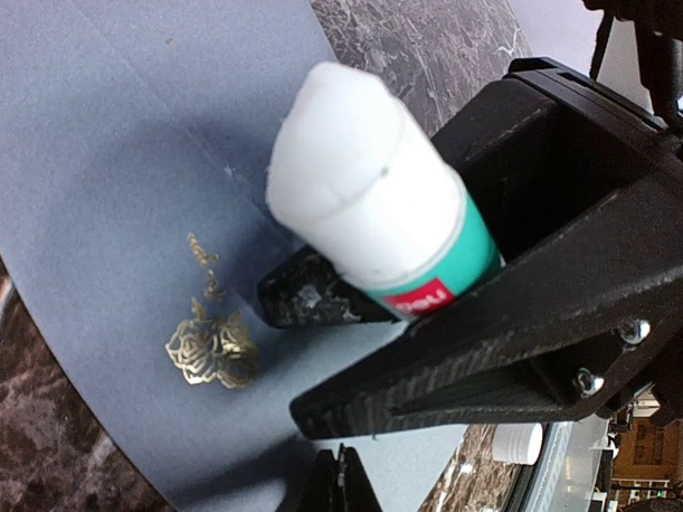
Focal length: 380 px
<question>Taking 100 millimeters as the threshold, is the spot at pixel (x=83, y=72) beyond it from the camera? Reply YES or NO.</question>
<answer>NO</answer>
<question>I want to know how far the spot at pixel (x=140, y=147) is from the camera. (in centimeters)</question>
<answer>7.0 centimeters</answer>
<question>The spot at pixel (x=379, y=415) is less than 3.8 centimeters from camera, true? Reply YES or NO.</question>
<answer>NO</answer>
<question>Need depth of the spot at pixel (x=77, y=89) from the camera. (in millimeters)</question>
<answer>60 millimeters</answer>
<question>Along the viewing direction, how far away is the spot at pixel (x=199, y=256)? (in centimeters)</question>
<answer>7.7 centimeters</answer>
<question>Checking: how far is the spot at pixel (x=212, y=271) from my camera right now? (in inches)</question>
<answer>3.1 inches</answer>
